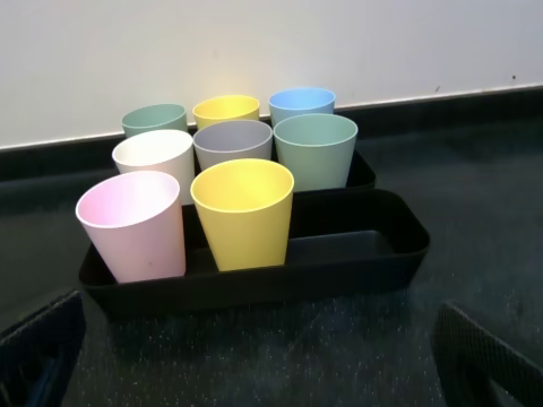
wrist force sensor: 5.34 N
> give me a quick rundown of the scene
Eight plain cups in pink, yellow, white, grey, green and blue stand in rows in black trays. The trays sit on a dark, speckled surface in front of a pale wall. Dark gripper fingers show at the lower left and right edges.
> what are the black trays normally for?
holding and organizing small items
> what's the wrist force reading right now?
5.34 N
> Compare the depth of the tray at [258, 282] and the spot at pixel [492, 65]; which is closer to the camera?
the tray at [258, 282]
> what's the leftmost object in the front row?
a pink cup
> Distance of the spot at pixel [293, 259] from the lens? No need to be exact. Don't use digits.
thirty-two centimetres
